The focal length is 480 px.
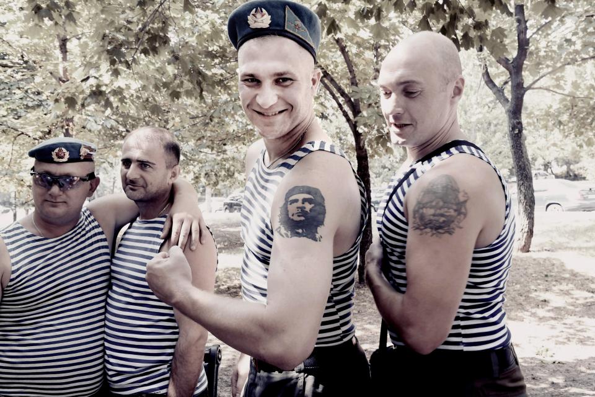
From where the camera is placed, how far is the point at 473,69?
2836 centimetres

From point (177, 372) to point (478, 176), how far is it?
1838 mm

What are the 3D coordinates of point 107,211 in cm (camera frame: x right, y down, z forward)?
(-121, 8, 304)

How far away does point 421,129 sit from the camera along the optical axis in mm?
2131

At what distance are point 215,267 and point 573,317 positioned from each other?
8.08 metres

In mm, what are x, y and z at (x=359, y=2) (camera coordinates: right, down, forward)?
(1006, -3191, 7816)

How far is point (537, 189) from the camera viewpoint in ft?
94.3

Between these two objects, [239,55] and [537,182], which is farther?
[537,182]

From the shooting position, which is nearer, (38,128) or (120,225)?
(120,225)

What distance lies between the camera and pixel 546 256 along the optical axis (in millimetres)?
12945

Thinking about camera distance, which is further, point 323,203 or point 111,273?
point 111,273

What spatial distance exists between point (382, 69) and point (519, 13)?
1186 centimetres

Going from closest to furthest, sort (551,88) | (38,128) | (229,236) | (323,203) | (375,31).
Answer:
(323,203) < (375,31) < (38,128) < (551,88) < (229,236)

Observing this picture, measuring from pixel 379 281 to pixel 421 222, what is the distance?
356mm

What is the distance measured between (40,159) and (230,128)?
973 cm

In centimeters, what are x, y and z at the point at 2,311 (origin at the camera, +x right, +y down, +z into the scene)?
(-165, 63, 268)

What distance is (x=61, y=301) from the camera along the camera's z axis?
8.87 feet

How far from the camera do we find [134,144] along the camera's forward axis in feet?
9.68

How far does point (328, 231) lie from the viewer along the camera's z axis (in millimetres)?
1629

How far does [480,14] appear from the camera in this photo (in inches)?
220

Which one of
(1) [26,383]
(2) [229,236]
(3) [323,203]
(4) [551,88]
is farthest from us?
(2) [229,236]

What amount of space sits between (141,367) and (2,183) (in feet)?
34.7

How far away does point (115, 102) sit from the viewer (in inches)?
261
